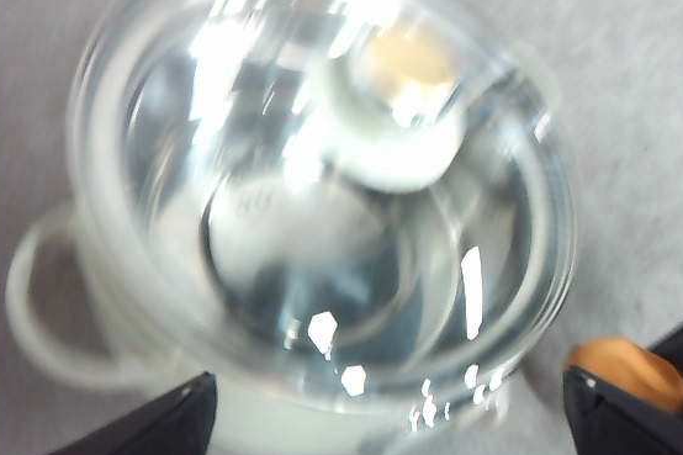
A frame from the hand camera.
The approach-axis offset between the TCP and the lid at pixel x=319, y=200 is 10.6 inches.
To grasp the lid at pixel x=319, y=200, the jaws have to slide left.
